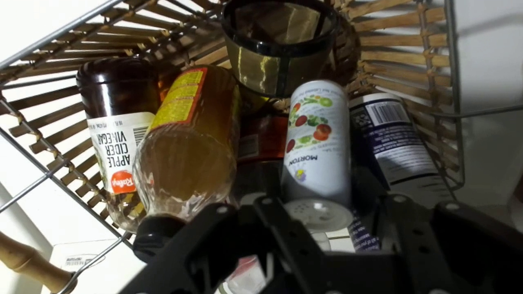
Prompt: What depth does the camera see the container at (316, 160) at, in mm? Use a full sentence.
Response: The container at (316, 160) lies at roughly 162 millimetres from the camera.

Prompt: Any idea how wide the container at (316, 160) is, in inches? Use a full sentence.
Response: Side to side, the width of the container at (316, 160) is about 1.5 inches.

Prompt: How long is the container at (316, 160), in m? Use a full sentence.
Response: The actual length of the container at (316, 160) is close to 0.096 metres.

